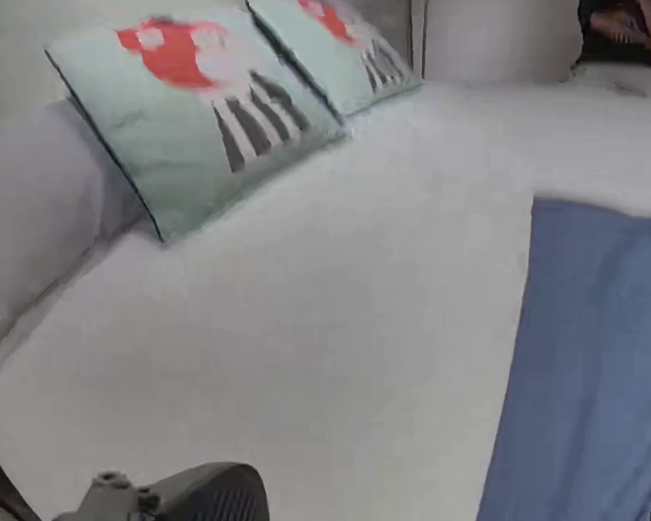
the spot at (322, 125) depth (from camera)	0.709 metres
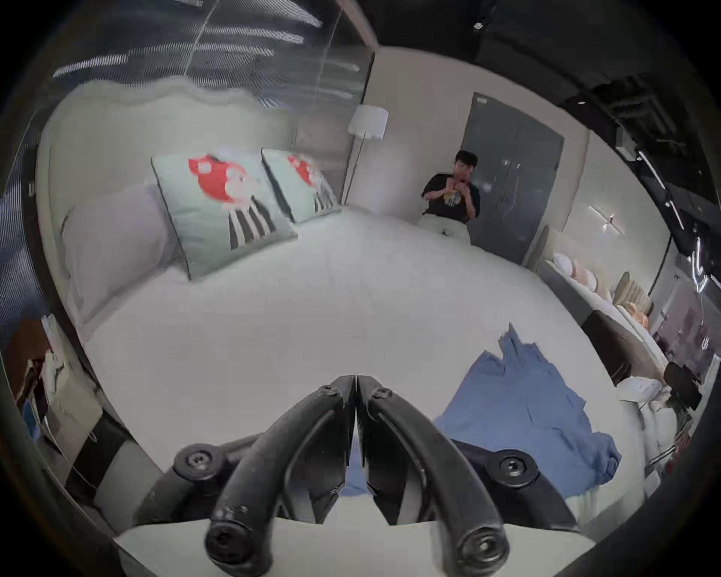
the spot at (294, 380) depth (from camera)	0.296 metres
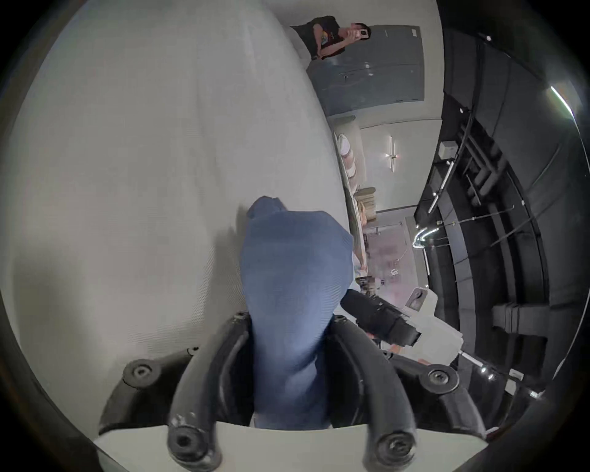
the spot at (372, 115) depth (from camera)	2.456 metres
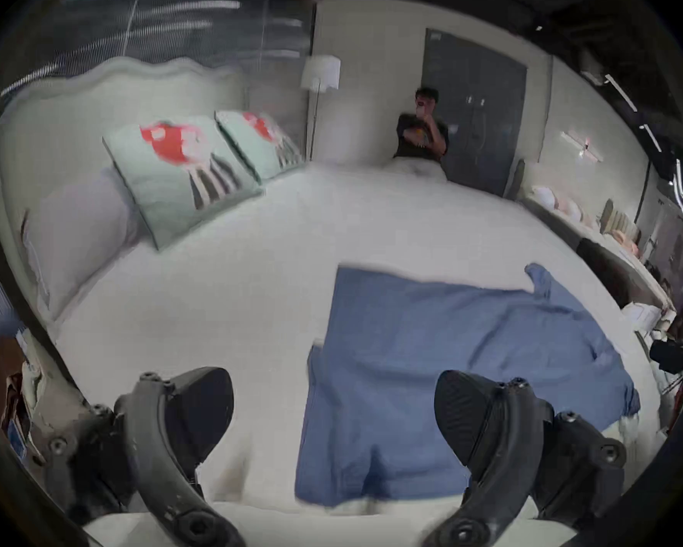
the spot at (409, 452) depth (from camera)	0.162 metres
